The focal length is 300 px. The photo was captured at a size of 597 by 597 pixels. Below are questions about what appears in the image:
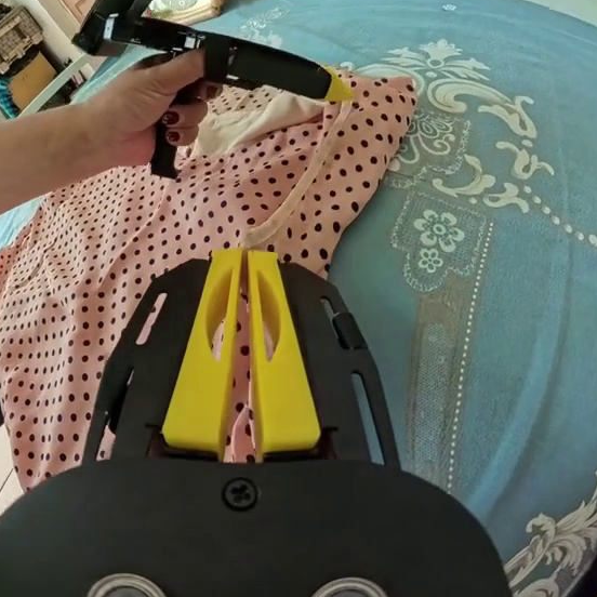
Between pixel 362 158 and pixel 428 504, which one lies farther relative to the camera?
pixel 362 158

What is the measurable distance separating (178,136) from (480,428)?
0.862ft

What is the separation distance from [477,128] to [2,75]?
211.6 cm

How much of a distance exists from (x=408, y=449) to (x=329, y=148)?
0.20 metres

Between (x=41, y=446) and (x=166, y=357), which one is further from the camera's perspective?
(x=41, y=446)

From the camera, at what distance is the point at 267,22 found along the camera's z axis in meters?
0.37

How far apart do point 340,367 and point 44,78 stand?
2169 millimetres

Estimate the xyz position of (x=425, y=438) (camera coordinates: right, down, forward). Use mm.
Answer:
(65, 70, 139)

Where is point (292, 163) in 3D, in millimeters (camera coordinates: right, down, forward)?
(-3, -106, 224)

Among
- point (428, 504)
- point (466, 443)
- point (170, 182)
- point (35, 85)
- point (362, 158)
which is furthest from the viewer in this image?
point (35, 85)

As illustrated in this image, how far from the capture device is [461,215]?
7.03 inches

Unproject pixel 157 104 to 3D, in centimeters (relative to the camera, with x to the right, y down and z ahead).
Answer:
(-8.7, -12.4, 15.2)

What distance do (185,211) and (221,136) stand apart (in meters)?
0.10

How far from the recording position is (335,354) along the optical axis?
83 mm

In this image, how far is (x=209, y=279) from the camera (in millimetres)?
98

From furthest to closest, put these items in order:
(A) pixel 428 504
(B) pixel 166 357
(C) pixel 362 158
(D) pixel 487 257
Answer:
(C) pixel 362 158, (D) pixel 487 257, (B) pixel 166 357, (A) pixel 428 504

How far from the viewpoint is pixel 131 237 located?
24.0cm

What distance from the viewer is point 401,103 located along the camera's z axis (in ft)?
0.67

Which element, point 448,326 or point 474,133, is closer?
point 448,326

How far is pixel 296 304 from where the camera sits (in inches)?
3.71

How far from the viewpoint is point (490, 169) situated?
185mm

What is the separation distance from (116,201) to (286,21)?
40.0 centimetres

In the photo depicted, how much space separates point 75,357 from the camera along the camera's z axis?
0.632 feet
